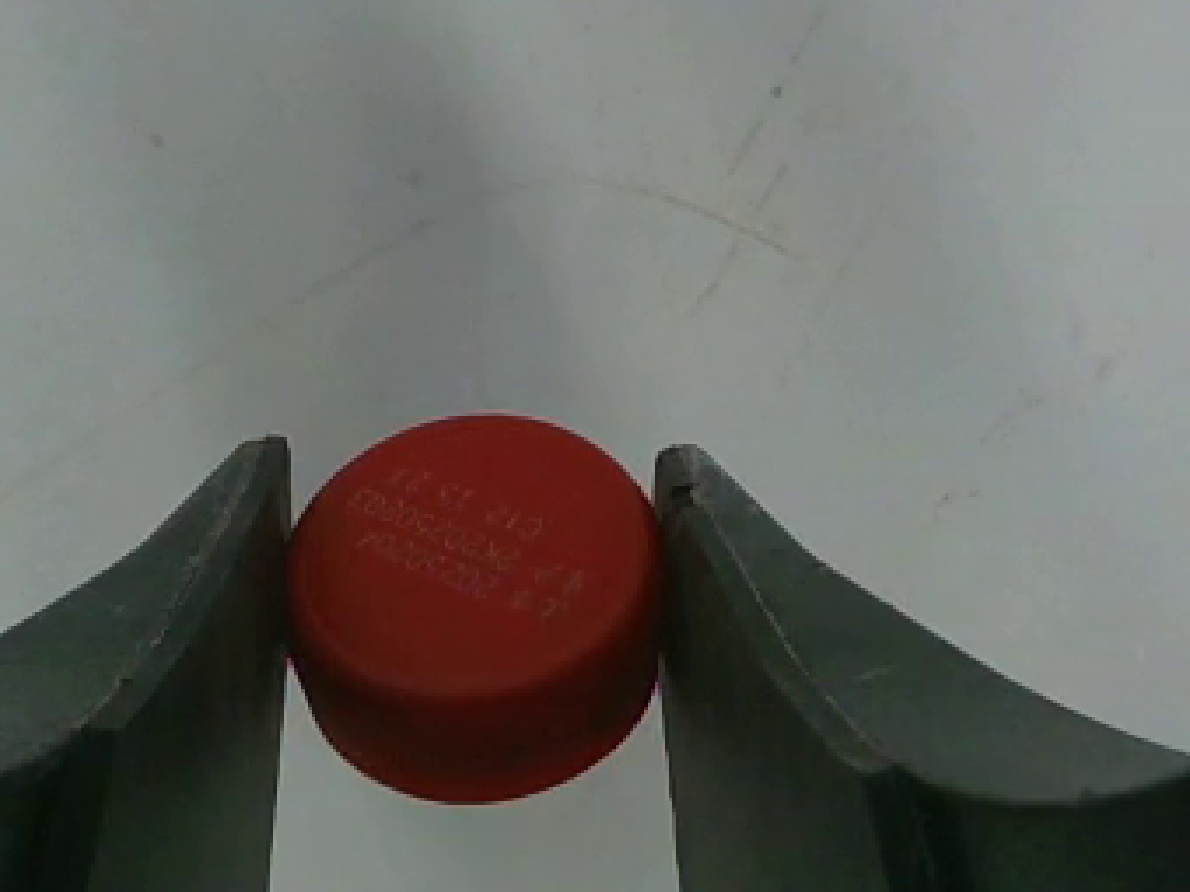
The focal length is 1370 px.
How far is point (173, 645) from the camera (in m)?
0.092
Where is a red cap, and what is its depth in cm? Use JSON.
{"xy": [477, 564], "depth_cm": 13.0}
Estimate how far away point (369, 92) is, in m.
0.196
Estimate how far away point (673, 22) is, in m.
0.191
